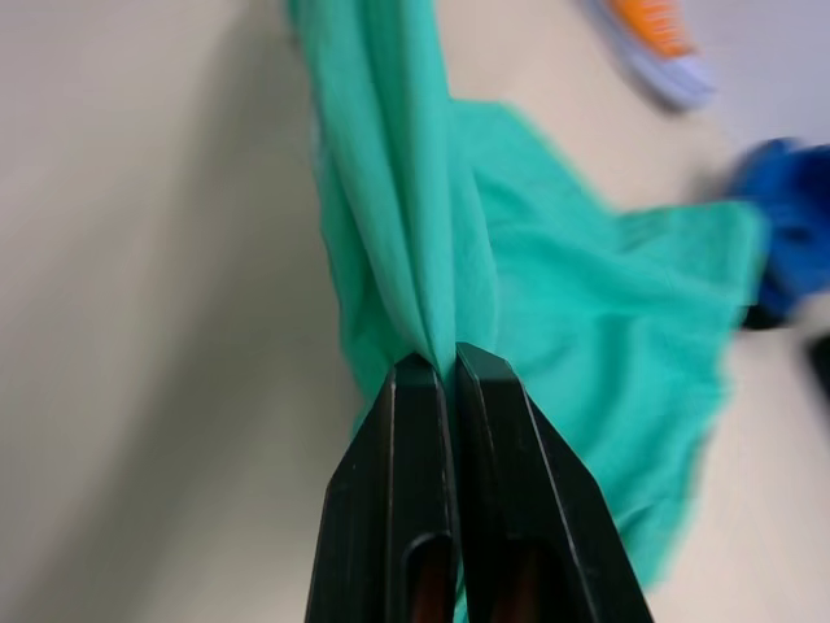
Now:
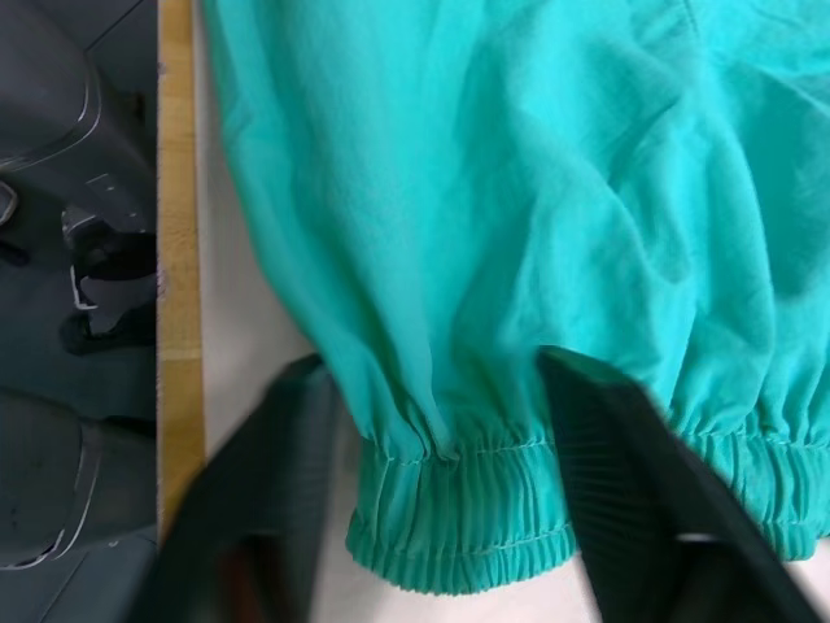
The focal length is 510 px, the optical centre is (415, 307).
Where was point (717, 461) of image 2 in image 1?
out of view
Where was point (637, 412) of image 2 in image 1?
on the gripper
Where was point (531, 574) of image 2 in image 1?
out of view
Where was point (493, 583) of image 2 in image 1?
out of view
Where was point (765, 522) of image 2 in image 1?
out of view
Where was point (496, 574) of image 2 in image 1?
out of view
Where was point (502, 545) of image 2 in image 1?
out of view
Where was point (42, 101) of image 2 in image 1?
out of view
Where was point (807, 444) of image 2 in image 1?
out of view
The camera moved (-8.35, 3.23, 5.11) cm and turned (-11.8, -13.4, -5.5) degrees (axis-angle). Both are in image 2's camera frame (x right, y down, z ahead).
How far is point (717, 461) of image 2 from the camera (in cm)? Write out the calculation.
Match in image 1: out of view, so can't triangulate
Estimated depth ≈ 11.0 cm
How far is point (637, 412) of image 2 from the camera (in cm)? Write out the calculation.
Match in image 1: it moves with the camera, so can't triangulate
Estimated depth ≈ 7.3 cm
